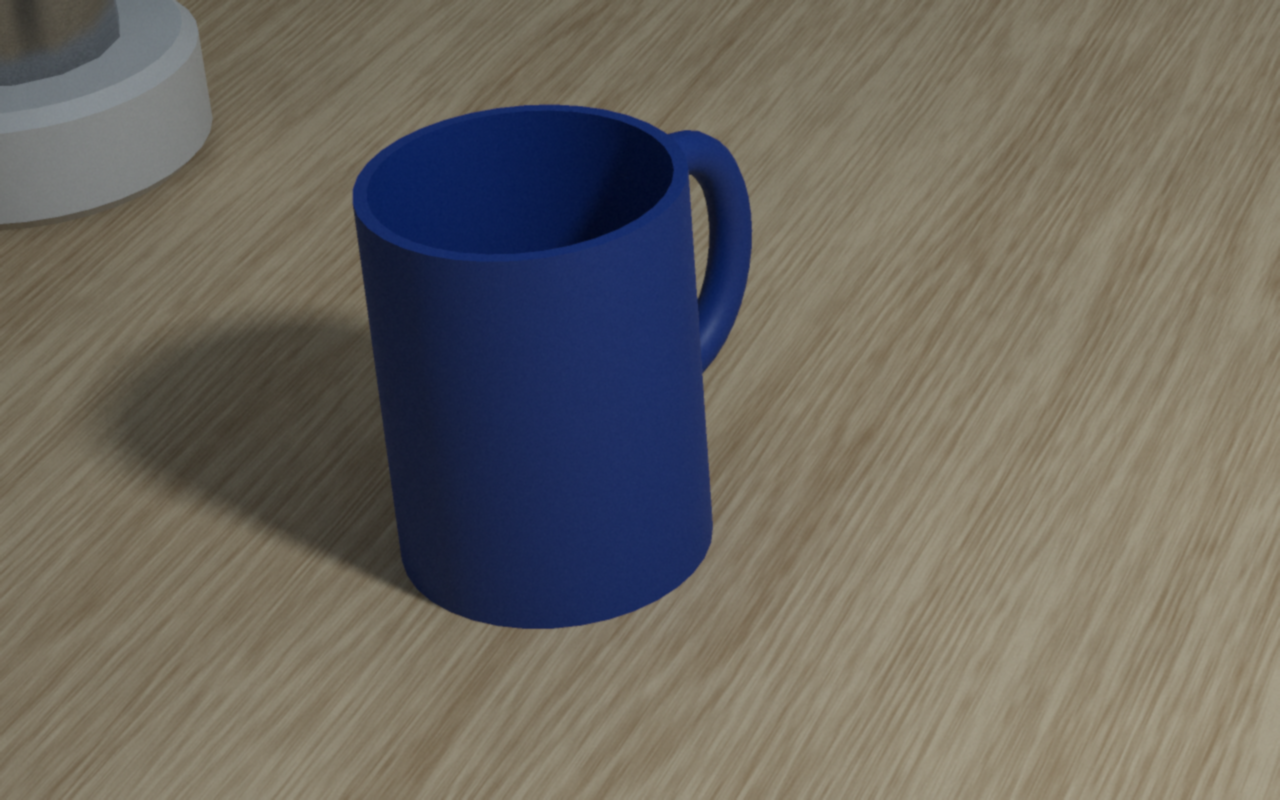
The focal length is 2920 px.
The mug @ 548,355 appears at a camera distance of 59 cm.
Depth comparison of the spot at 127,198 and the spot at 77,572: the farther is the spot at 127,198.
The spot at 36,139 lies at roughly 78 cm from the camera.
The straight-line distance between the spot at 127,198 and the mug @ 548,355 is 25 cm.
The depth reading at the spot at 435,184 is 64 cm.
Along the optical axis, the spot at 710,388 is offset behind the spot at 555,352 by 11 cm.
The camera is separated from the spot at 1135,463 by 66 cm.
